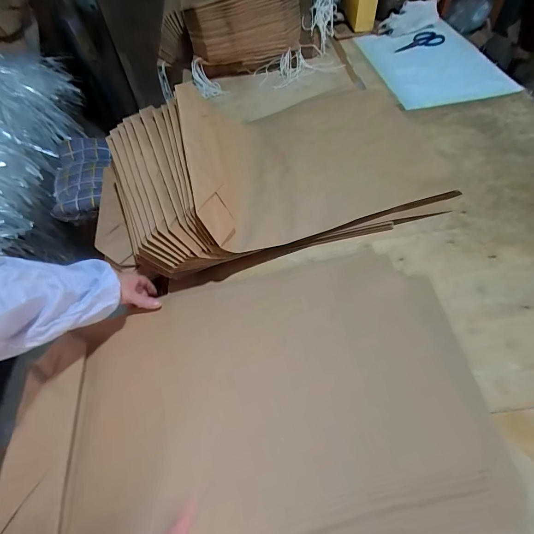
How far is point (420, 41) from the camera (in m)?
1.072
